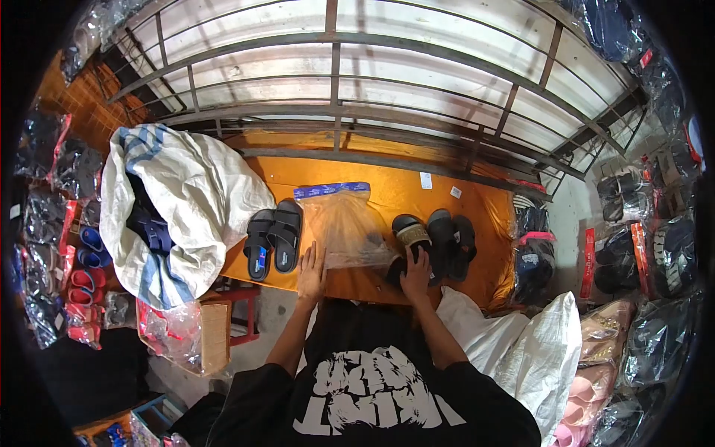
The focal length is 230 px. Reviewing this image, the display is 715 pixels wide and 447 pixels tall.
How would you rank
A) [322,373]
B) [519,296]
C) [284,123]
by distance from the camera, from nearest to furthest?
[322,373] < [519,296] < [284,123]

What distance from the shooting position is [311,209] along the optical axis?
0.833 meters

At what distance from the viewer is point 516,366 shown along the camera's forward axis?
401mm

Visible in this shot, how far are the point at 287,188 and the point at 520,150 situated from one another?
0.871 meters

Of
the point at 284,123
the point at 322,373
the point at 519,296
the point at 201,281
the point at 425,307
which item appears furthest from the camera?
the point at 284,123

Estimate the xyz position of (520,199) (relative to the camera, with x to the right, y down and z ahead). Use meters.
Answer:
(0.698, -0.130, 0.821)

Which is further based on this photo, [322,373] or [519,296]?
[519,296]

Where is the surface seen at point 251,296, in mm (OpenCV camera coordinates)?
(-721, 435, 1335)

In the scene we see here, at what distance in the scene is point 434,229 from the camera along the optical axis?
2.710 ft

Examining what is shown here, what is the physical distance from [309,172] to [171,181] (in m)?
0.540

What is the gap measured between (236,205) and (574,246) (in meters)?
1.464

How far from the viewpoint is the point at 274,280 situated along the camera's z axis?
2.543ft

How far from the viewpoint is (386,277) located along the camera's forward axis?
0.769 m

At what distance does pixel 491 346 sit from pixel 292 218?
0.788 meters

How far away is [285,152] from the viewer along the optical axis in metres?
0.802

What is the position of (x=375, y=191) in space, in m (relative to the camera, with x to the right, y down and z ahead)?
(0.056, -0.147, 0.877)

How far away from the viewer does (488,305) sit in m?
0.752

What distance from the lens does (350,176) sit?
0.880m

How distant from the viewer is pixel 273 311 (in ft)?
4.622

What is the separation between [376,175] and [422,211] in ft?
0.767

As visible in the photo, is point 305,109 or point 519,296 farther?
point 519,296

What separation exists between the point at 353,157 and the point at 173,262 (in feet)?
2.369

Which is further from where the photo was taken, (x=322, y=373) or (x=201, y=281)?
(x=201, y=281)
